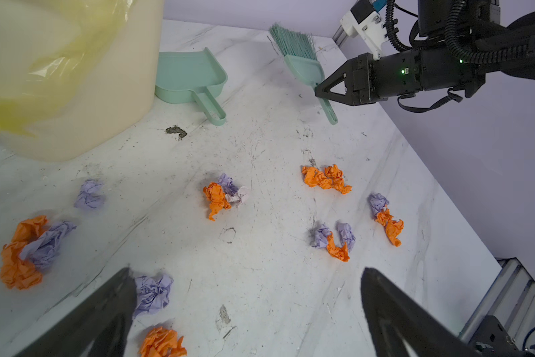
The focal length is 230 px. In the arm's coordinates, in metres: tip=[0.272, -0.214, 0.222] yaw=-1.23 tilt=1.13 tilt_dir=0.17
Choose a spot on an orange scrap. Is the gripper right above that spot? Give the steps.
Orange scrap: at (162, 343)
Where the gripper would land: (184, 314)
Offset right in the image ≈ -0.019 m
Offset up in the image ≈ -0.024 m
Image right, in the arm's axes = (cos(yaw), sin(yaw)) = (cos(-1.23), sin(-1.23)) = (0.334, -0.942)
Image up, in the arm's axes = (-sin(yaw), cos(yaw)) = (0.942, 0.334)
Move = offset right × image right + offset up × image up = -0.019 × (0.334, -0.942) + (-0.024) × (0.942, 0.334) = (-0.029, 0.010) m
Target = tip + move = (0.272, -0.214) + (-0.029, 0.010) = (0.243, -0.204) m
Distance to move = √((-0.029)² + 0.010²) = 0.031 m
Lined up (within 0.02 m)? 0.031 ≥ 0.02, so no
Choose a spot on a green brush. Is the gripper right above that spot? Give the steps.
Green brush: at (295, 44)
Where the gripper would land: (184, 314)
Offset right in the image ≈ 0.124 m
Offset up in the image ≈ 0.388 m
Image right, in the arm's axes = (cos(yaw), sin(yaw)) = (cos(-1.23), sin(-1.23)) = (0.334, -0.942)
Image up, in the arm's axes = (-sin(yaw), cos(yaw)) = (0.942, 0.334)
Move = offset right × image right + offset up × image up = 0.124 × (0.334, -0.942) + 0.388 × (0.942, 0.334) = (0.407, 0.013) m
Target = tip + move = (0.272, -0.214) + (0.407, 0.013) = (0.679, -0.201) m
Distance to move = √(0.407² + 0.013²) = 0.407 m
Lined up (within 0.02 m)? 0.407 ≥ 0.02, so no
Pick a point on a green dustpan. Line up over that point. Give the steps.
Green dustpan: at (191, 75)
Where the gripper would land: (184, 314)
Offset right in the image ≈ -0.049 m (measured in the arm's xy plane; from this camera angle, the point appears right of the landing spot)
Offset up in the image ≈ 0.354 m
Image right, in the arm's axes = (cos(yaw), sin(yaw)) = (cos(-1.23), sin(-1.23)) = (0.334, -0.942)
Image up, in the arm's axes = (-sin(yaw), cos(yaw)) = (0.942, 0.334)
Move = offset right × image right + offset up × image up = -0.049 × (0.334, -0.942) + 0.354 × (0.942, 0.334) = (0.317, 0.164) m
Target = tip + move = (0.272, -0.214) + (0.317, 0.164) = (0.589, -0.050) m
Distance to move = √(0.317² + 0.164²) = 0.357 m
Lined up to begin with (within 0.02 m)? 0.357 ≥ 0.02, so no
